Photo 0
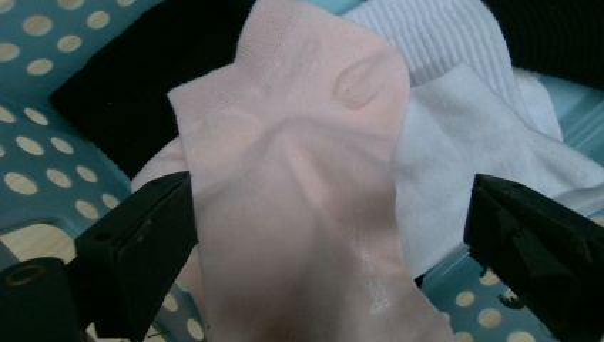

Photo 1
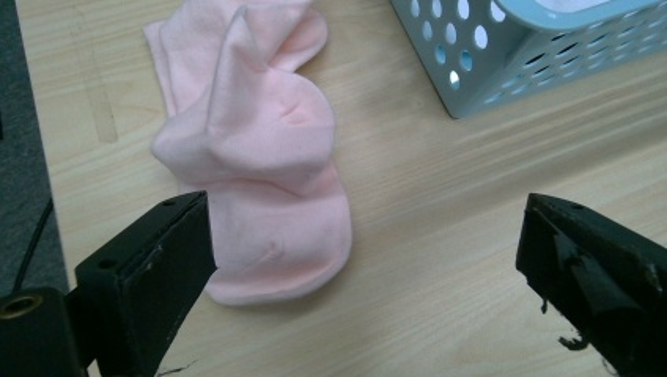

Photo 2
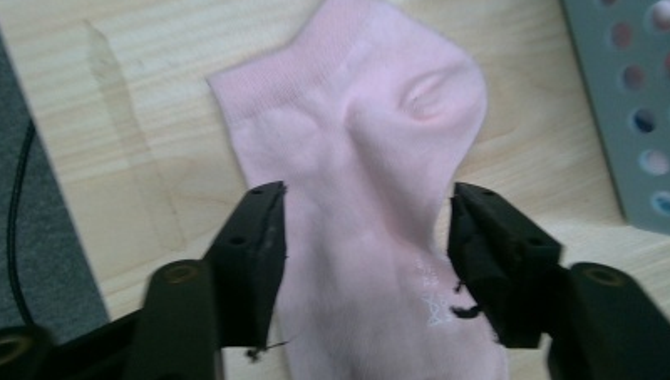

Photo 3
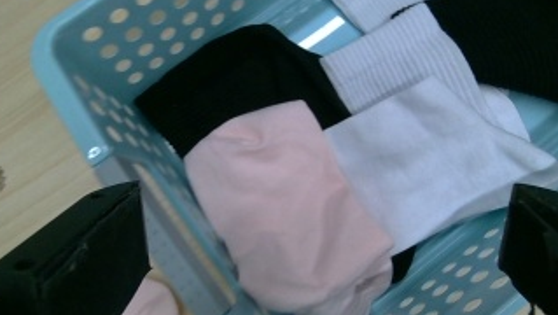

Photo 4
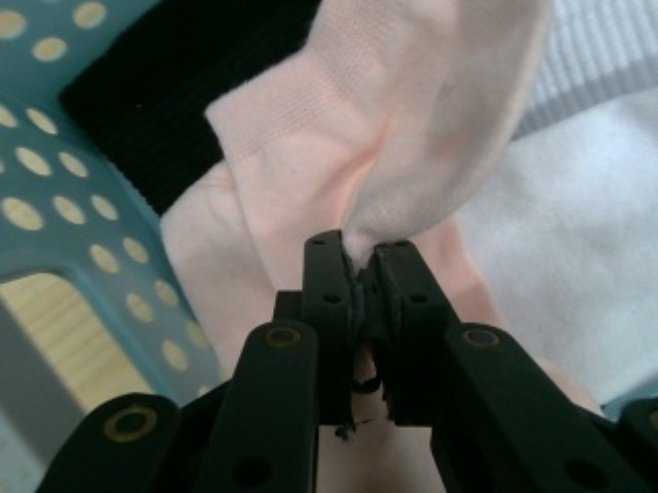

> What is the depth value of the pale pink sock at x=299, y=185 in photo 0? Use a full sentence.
As far as I can tell, the pale pink sock at x=299, y=185 in photo 0 is 10.4 cm from the camera.
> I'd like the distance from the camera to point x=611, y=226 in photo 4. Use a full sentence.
The depth at point x=611, y=226 in photo 4 is 11.9 cm.
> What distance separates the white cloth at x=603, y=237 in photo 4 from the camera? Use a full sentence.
The white cloth at x=603, y=237 in photo 4 lies at roughly 12.0 cm from the camera.
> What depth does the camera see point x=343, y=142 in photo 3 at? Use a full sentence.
The range from the camera to point x=343, y=142 in photo 3 is 21.9 cm.
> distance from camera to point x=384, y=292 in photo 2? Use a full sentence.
Along the camera's viewing axis, point x=384, y=292 in photo 2 is 14.4 cm out.
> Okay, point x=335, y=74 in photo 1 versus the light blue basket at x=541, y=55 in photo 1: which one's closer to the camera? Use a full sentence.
Of point x=335, y=74 in photo 1 and the light blue basket at x=541, y=55 in photo 1, the camera is closer to the light blue basket at x=541, y=55 in photo 1.
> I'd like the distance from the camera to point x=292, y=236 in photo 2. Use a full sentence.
The depth of point x=292, y=236 in photo 2 is 14.1 cm.
